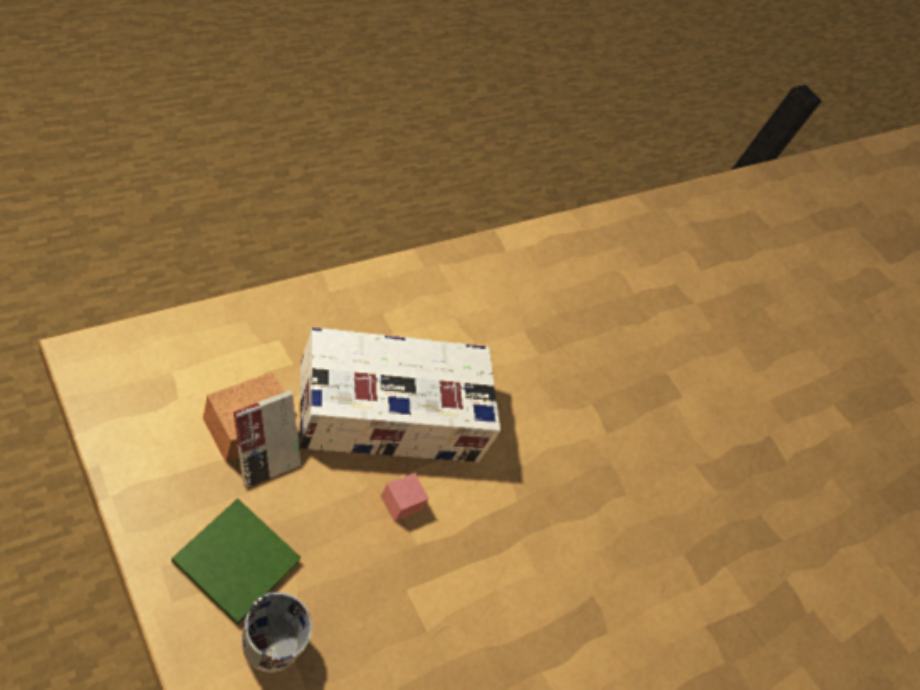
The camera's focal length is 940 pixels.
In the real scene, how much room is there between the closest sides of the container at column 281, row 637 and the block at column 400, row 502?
0.147 meters
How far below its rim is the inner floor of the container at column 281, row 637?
0.047 meters
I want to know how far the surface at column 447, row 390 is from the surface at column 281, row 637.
0.296 meters
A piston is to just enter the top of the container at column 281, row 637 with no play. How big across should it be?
0.055 meters
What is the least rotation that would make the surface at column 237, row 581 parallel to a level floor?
0°
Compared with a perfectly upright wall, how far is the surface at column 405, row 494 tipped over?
89°
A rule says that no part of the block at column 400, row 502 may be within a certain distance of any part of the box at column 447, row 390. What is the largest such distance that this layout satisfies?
0.033 meters
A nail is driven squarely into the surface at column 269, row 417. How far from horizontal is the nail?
32°
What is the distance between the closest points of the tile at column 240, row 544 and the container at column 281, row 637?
0.006 meters
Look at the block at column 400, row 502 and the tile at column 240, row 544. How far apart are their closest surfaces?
0.108 meters
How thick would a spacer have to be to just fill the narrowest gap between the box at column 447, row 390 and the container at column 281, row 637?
0.173 meters
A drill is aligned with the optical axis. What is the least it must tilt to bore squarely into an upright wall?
51°
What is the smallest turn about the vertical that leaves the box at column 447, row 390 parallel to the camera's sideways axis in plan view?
5°
